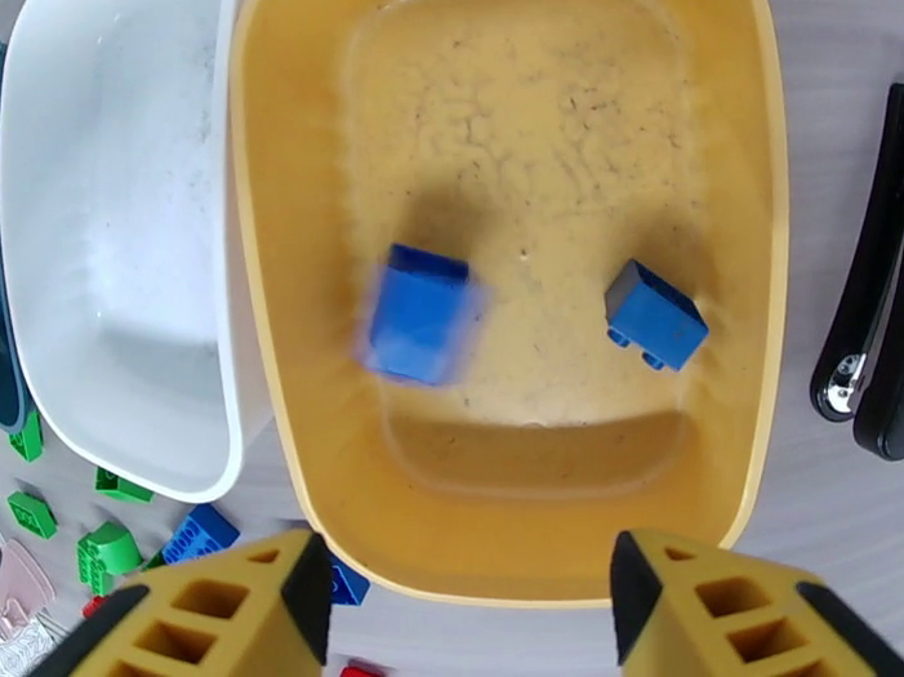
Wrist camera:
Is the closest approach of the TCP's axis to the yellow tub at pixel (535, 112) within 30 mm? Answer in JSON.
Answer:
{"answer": false}
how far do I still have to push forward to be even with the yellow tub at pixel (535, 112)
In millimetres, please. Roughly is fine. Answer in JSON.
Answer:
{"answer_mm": 147}
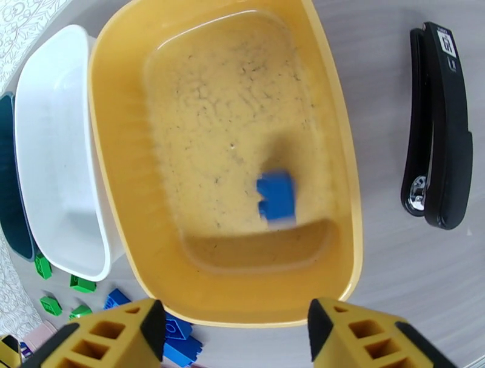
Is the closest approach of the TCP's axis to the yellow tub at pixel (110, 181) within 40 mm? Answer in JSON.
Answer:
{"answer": false}
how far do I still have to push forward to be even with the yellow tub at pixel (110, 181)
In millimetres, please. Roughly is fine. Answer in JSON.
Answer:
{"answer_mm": 91}
